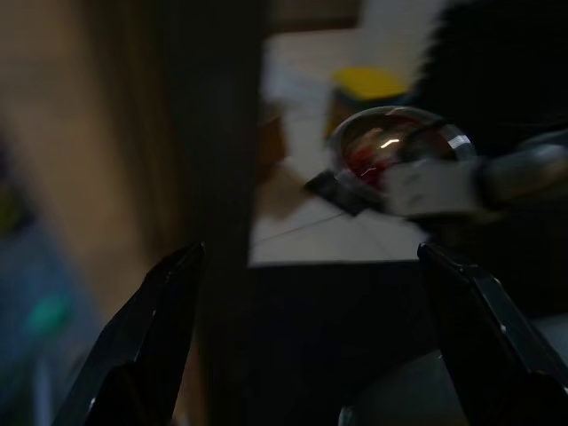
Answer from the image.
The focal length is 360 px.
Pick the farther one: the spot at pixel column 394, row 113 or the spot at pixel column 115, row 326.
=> The spot at pixel column 394, row 113
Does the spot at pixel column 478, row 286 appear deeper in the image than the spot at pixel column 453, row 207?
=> No
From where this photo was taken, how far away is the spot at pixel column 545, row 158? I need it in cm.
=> Approximately 27.9 cm
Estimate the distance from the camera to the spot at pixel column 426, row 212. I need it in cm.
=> Approximately 34.7 cm
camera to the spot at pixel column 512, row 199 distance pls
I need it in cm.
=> Approximately 30.4 cm
